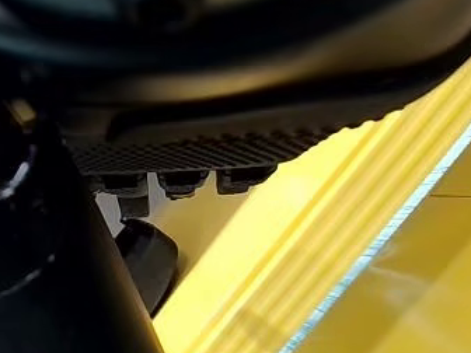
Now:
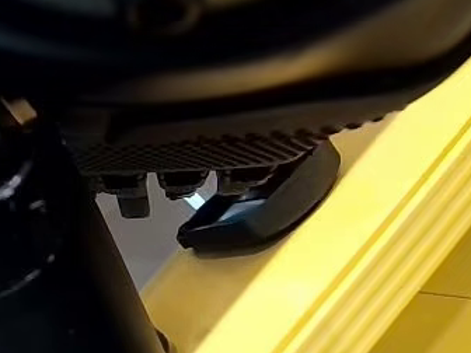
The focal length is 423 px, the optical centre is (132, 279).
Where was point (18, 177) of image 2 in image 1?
on the gripper
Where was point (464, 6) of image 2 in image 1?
on the gripper
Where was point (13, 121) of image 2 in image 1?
on the gripper
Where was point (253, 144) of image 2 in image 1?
on the gripper
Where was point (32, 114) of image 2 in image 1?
on the gripper
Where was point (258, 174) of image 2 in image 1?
on the gripper
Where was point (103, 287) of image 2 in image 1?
on the gripper
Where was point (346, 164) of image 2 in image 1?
hidden
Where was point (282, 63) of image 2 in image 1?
on the gripper
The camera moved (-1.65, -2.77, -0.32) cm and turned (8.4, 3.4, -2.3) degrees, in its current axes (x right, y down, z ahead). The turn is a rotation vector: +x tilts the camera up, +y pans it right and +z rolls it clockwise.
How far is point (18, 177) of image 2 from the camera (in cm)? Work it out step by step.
Same point in image 1: it moves with the camera, so can't triangulate
Depth ≈ 5.5 cm
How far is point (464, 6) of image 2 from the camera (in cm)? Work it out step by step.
Same point in image 1: it moves with the camera, so can't triangulate
Depth ≈ 4.7 cm
